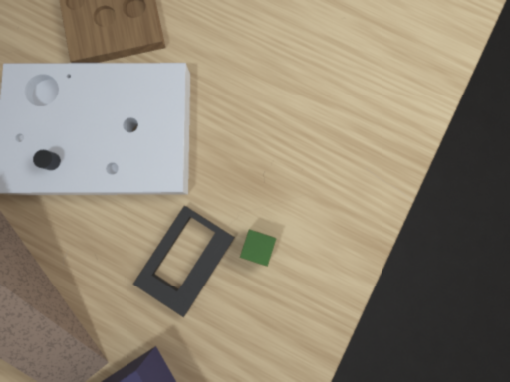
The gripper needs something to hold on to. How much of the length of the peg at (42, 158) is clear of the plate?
0.013 m

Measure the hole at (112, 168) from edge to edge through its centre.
0.012 m

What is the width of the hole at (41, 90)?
0.034 m

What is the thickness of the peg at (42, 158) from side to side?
0.018 m

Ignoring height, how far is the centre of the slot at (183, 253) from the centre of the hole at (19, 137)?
0.197 m

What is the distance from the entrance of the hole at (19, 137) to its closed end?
0.004 m

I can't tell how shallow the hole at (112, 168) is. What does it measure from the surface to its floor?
0.007 m

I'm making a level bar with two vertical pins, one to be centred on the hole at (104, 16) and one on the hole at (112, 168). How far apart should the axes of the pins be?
0.168 m

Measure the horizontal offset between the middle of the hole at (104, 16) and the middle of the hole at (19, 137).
0.153 m

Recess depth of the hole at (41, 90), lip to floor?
0.011 m

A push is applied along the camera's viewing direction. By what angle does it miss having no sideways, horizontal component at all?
6 deg

